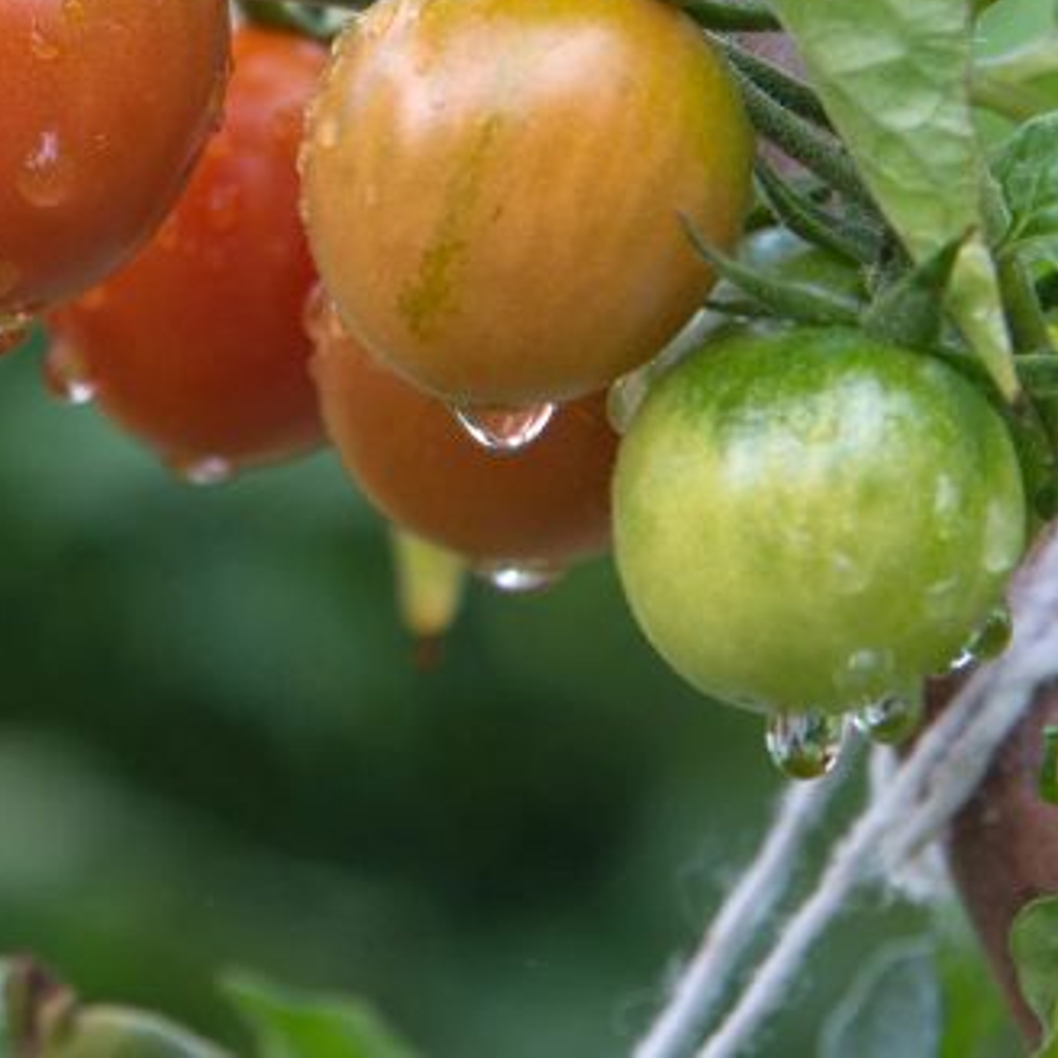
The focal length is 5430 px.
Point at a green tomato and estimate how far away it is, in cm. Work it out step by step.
Location: (814, 517)
Opposite edges: (614, 543), (1020, 495)
Span in pixels = √((1020 − 614)² + (543 − 495)²) = 409 px
Real span ≈ 2.7 cm
Depth = focal length × real span ÷ span in pixels = 5430 × 2.7 ÷ 409 = 35.8 cm
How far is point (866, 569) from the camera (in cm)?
35.4
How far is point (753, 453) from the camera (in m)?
0.357
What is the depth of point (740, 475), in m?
0.357
